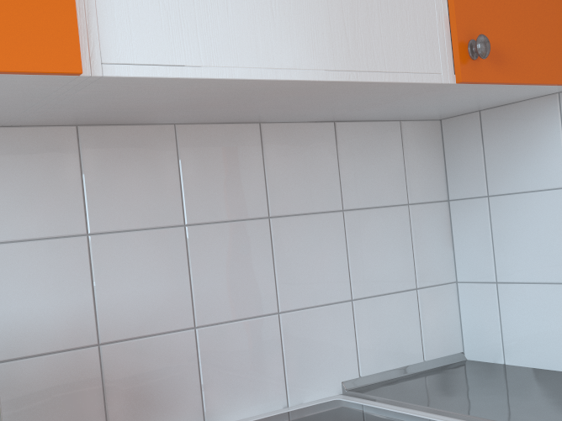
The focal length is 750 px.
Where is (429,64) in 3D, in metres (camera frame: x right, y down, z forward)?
(0.24, -0.23, 1.23)

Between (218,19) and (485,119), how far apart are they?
0.83m

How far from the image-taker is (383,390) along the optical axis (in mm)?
1492

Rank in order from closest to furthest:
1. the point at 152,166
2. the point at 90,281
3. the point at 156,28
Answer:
the point at 156,28
the point at 90,281
the point at 152,166

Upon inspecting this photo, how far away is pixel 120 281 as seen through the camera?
126 centimetres

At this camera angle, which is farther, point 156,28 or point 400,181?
point 400,181

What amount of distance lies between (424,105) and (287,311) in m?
0.48

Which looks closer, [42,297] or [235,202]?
[42,297]

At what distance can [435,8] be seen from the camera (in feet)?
4.09

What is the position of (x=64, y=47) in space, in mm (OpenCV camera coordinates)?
(-252, -190, 856)

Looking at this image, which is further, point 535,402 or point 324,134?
point 324,134

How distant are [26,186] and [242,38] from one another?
1.43 ft

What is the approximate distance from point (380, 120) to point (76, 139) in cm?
70

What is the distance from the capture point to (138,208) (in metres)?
1.29

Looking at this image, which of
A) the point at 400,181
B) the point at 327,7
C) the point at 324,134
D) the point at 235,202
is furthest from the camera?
the point at 400,181

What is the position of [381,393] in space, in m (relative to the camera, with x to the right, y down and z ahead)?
(0.19, 0.36, 1.46)

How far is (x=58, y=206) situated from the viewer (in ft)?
3.94

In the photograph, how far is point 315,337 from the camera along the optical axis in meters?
1.49

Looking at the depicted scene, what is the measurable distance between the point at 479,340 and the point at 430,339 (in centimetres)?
11

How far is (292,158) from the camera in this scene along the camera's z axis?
149cm

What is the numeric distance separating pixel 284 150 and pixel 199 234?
0.26 meters

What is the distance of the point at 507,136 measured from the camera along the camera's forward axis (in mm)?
1600

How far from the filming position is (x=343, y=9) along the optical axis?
1130 mm
